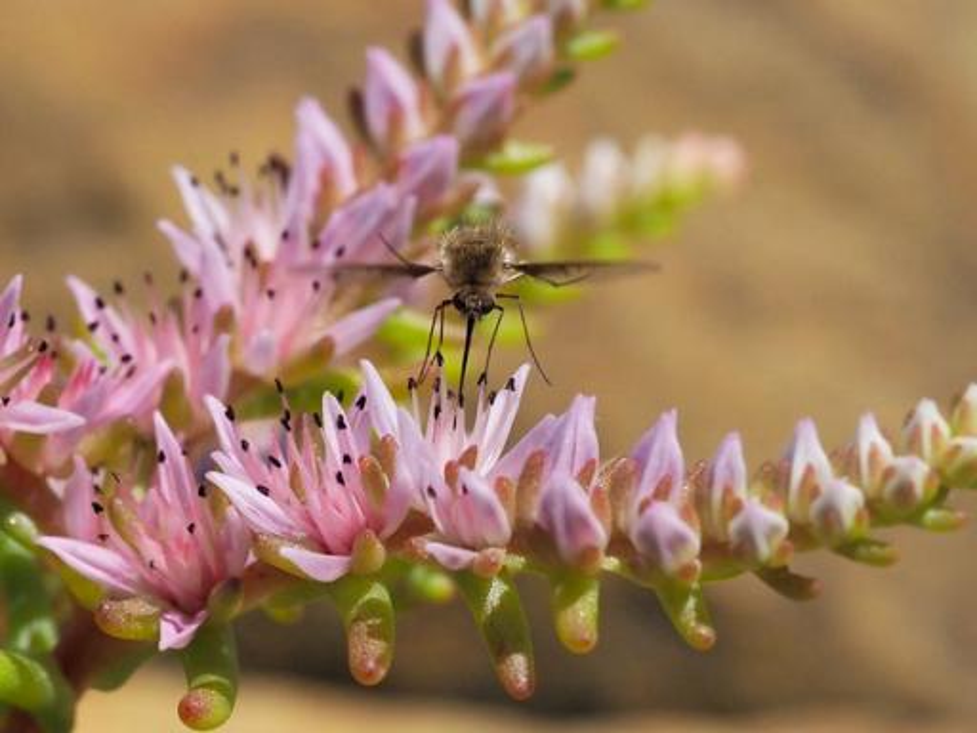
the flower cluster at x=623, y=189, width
0.7 centimetres
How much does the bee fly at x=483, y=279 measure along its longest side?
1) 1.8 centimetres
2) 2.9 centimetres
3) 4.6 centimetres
1)
